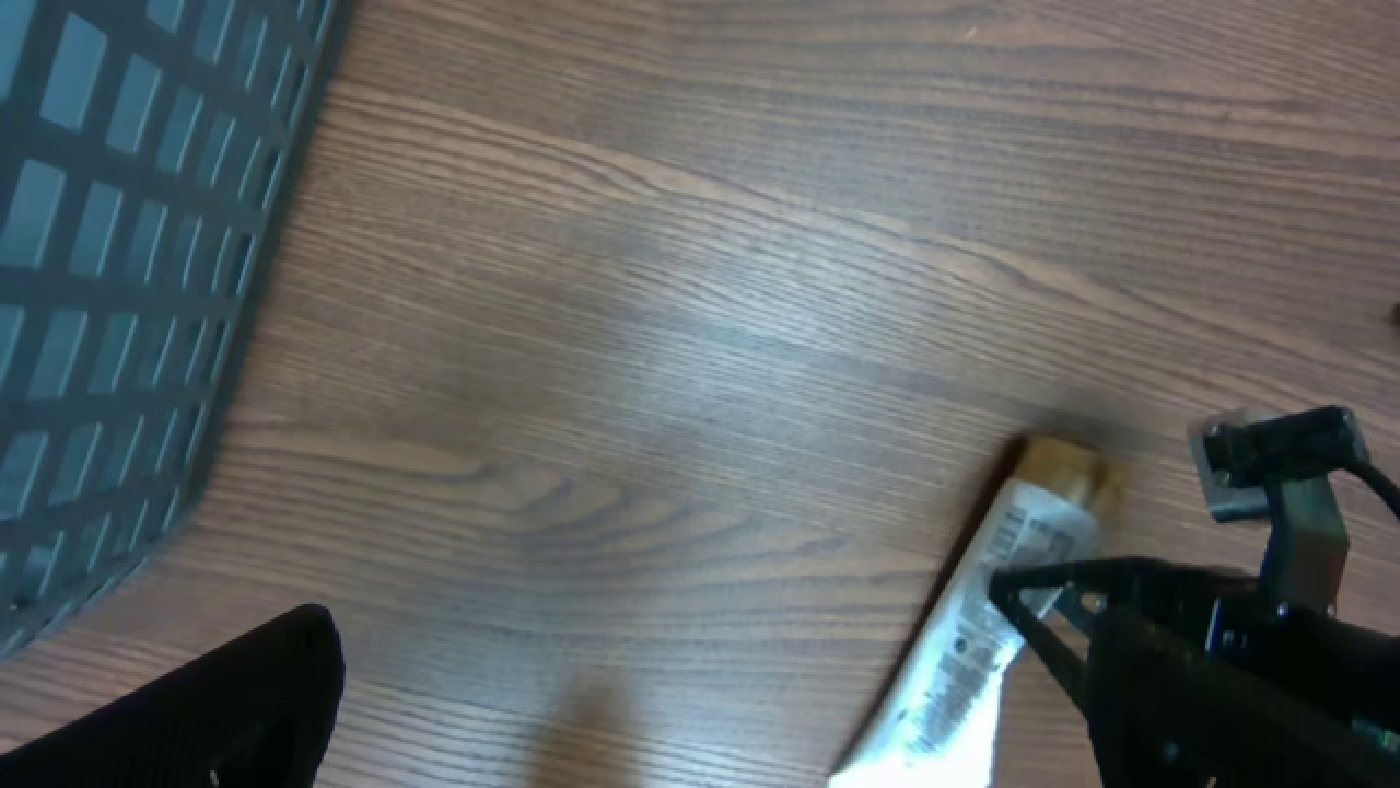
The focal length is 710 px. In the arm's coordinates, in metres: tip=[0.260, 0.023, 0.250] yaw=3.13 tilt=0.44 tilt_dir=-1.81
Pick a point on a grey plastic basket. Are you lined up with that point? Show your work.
Grey plastic basket: pixel (162, 90)
Going straight down, the gripper lands at: (644, 451)
Error right in the image ≈ -0.142 m
Error up in the image ≈ 0.118 m
Image right, in the arm's axes = (cos(yaw), sin(yaw)) = (cos(3.13), sin(3.13)) = (-1.000, 0.012)
Image up, in the arm's axes = (-sin(yaw), cos(yaw)) = (-0.012, -1.000)
Move = error right × image right + error up × image up = -0.142 × (-1.000, 0.012) + 0.118 × (-0.012, -1.000) = (0.141, -0.120) m
Goal = tip + move = (0.260, 0.023) + (0.141, -0.120) = (0.401, -0.097) m
Length of the move = √(0.141² + (-0.120)²) = 0.185 m
Lined up (within 0.02 m)? 0.185 ≥ 0.02, so no
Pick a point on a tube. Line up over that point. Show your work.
Tube: pixel (926, 745)
Going straight down, the gripper lands at: (644, 451)
Error right in the image ≈ 0.143 m
Error up in the image ≈ -0.148 m
Image right, in the arm's axes = (cos(yaw), sin(yaw)) = (cos(3.13), sin(3.13)) = (-1.000, 0.012)
Image up, in the arm's axes = (-sin(yaw), cos(yaw)) = (-0.012, -1.000)
Move = error right × image right + error up × image up = 0.143 × (-1.000, 0.012) + (-0.148) × (-0.012, -1.000) = (-0.141, 0.150) m
Goal = tip + move = (0.260, 0.023) + (-0.141, 0.150) = (0.119, 0.173) m
Length of the move = √((-0.141)² + 0.150²) = 0.206 m
Lined up already (within 0.02 m)? 0.206 ≥ 0.02, so no
